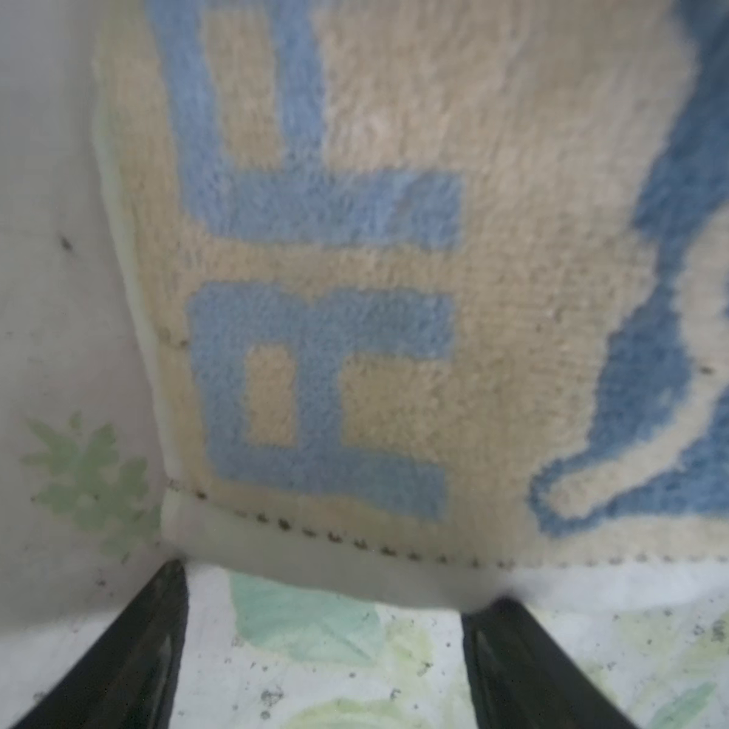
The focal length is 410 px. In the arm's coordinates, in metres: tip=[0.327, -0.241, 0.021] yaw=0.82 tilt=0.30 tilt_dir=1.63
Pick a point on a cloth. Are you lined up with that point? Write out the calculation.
Cloth: pixel (520, 254)
Going straight down, the gripper lands at: (314, 554)
Error right in the image ~ 0.021 m
Error up in the image ~ 0.071 m
Image right, in the arm's axes = (cos(yaw), sin(yaw)) = (cos(0.82), sin(0.82)) = (0.682, 0.731)
Image up, in the arm's axes = (-sin(yaw), cos(yaw)) = (-0.731, 0.682)
Move = error right * image right + error up * image up = 0.021 * (0.682, 0.731) + 0.071 * (-0.731, 0.682) = (-0.038, 0.064) m
Target = tip + move = (0.327, -0.241) + (-0.038, 0.064) = (0.289, -0.177) m
Distance to move = sqrt((-0.038)**2 + 0.064**2) = 0.074 m
Lined up (within 0.02 m)? 0.074 >= 0.02, so no
